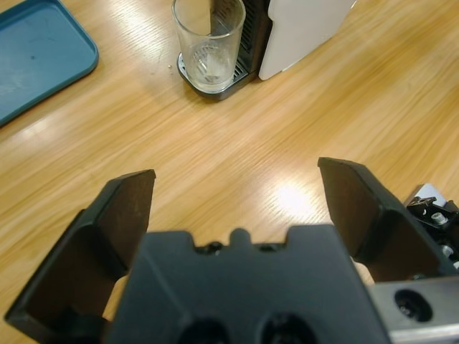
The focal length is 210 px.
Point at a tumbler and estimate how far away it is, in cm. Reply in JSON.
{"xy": [209, 39], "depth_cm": 21.0}
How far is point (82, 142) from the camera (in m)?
0.28
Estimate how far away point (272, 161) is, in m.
0.30
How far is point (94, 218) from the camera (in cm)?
7.2
